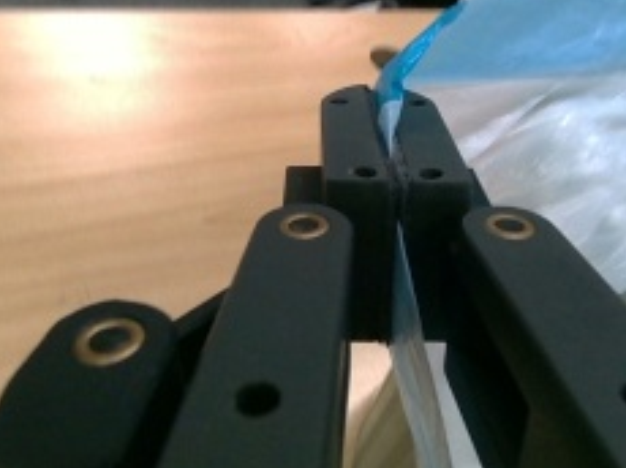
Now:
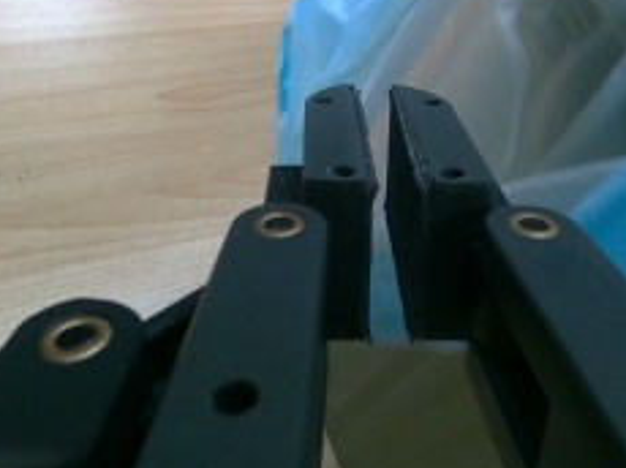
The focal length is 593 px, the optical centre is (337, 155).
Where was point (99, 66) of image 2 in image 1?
[154, 194]
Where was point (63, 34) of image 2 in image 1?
[124, 164]
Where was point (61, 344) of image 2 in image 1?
on the gripper
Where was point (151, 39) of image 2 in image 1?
[201, 165]
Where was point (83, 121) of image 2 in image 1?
[138, 246]
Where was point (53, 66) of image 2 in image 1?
[114, 196]
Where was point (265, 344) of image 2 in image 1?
on the gripper
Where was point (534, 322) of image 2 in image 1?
on the gripper
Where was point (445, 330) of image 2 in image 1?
on the gripper
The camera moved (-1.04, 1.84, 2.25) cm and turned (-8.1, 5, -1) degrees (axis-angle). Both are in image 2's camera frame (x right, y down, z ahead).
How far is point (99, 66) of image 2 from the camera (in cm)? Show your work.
Same point in image 1: (154, 194)
Lens distortion: small
Corrected for the turn = (154, 194) rotated by (8.1, -5, 1) degrees = (95, 106)
Disparity in y = 106 − 66 = 40 px
Pixels from centre = 106 − 155 = -49 px
Depth = (focal length × move down − pixels from centre × move ahead) / disparity = (593 × 1.84 − (-49) × 2.25) / 40 = (1091.12 − (-110.25)) / 40 = 1201.37 / 40 = 30.0 cm
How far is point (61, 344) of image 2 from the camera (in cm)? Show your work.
Same point in image 1: it moves with the camera, so can't triangulate
Depth by eye ≈ 6.1 cm
